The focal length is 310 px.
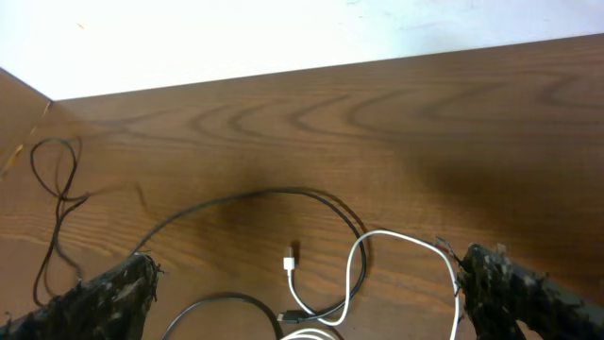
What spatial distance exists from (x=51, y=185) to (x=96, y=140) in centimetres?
12.9

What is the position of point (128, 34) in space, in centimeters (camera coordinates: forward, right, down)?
(53.4, -30.0, -23.6)

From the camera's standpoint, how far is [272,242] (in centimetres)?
40.4

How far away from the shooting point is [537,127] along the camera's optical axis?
0.355 meters

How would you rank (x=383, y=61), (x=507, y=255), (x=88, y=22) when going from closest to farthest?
(x=507, y=255) < (x=383, y=61) < (x=88, y=22)

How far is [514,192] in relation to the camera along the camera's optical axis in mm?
332

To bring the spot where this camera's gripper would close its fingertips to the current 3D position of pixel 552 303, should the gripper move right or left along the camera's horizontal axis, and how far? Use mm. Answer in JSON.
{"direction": "right", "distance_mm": 53}

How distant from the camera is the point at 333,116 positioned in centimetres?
46.3

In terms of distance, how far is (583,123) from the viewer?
1.115 feet

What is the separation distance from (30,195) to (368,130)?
0.708 meters

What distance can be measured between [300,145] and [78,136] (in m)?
0.551

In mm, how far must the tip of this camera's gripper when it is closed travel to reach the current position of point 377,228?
289

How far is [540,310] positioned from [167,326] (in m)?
0.442

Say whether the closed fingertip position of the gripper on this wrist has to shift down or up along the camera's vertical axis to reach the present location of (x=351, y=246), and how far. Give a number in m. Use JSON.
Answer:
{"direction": "down", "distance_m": 0.058}

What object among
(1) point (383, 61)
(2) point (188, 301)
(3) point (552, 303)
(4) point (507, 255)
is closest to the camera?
(3) point (552, 303)

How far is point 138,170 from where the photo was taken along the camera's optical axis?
561 mm

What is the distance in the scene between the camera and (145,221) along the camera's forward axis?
1.630 feet

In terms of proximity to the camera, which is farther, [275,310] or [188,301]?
[188,301]

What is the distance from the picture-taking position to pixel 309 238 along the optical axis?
0.389 meters

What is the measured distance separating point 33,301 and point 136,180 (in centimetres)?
24.9

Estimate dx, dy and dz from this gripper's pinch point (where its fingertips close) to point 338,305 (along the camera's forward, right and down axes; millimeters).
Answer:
(244, 44, 117)

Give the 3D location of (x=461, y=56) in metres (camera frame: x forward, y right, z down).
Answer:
(0.434, 0.233, -0.161)

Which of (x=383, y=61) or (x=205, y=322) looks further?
(x=383, y=61)

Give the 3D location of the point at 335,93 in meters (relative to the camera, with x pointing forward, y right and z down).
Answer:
(0.483, 0.057, -0.119)

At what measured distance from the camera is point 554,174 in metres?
0.327

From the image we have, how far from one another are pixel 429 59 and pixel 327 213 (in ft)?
0.909

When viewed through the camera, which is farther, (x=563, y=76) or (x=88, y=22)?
(x=88, y=22)
